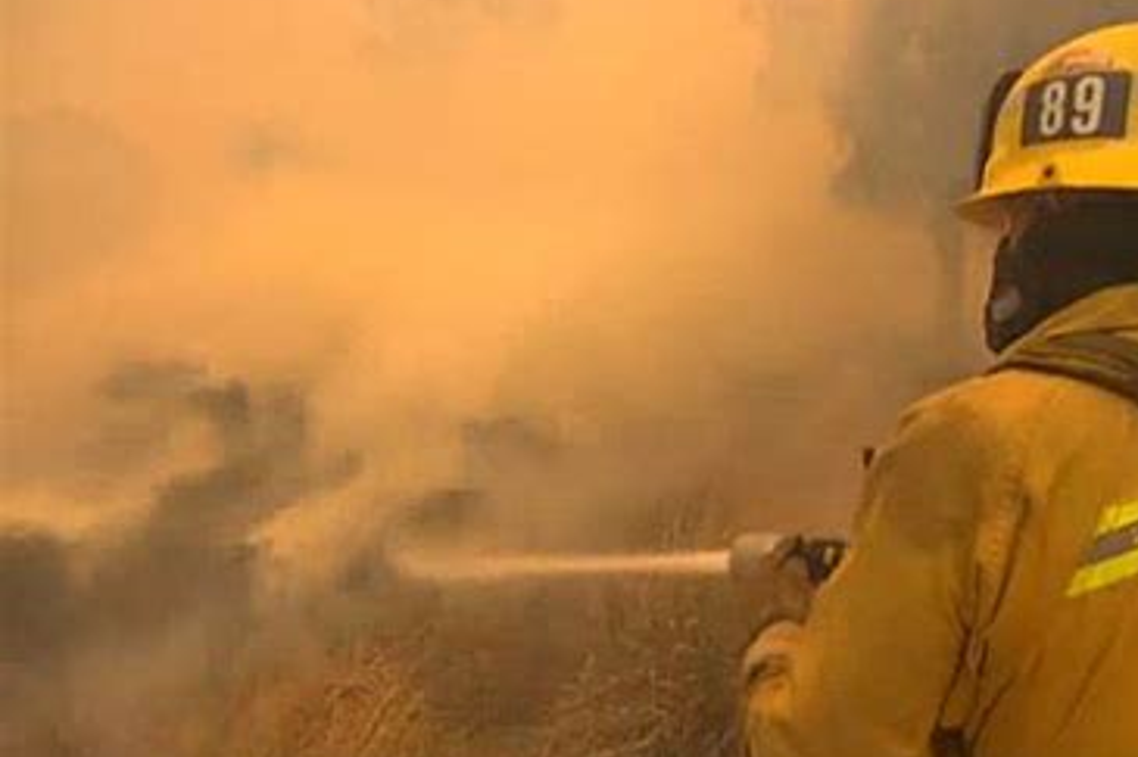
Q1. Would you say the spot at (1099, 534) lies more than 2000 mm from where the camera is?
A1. Yes

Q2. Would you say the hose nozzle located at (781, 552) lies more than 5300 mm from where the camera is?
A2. No

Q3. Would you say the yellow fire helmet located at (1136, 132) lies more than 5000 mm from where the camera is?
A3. No

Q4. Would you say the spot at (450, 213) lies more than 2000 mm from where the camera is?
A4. Yes

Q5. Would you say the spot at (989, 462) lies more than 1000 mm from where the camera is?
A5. Yes

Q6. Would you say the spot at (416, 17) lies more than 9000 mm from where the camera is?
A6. No

